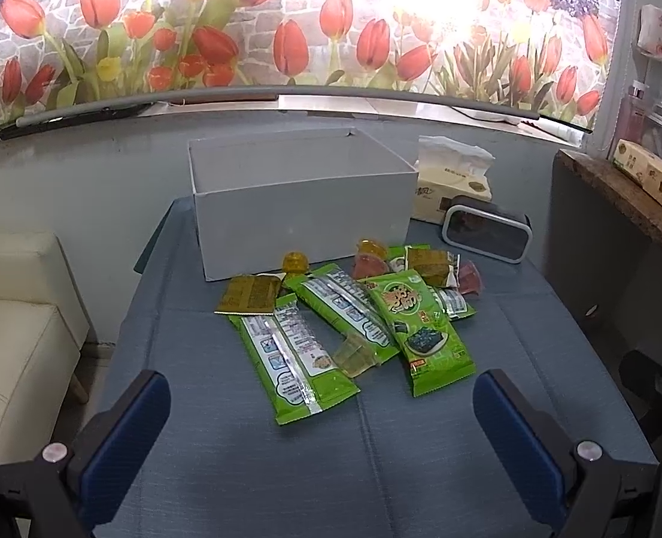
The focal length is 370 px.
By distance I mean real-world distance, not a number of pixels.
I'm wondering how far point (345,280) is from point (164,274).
23.3 centimetres

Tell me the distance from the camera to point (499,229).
50.1 centimetres

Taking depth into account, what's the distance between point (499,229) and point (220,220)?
38.6 centimetres

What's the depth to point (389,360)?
36.6 centimetres

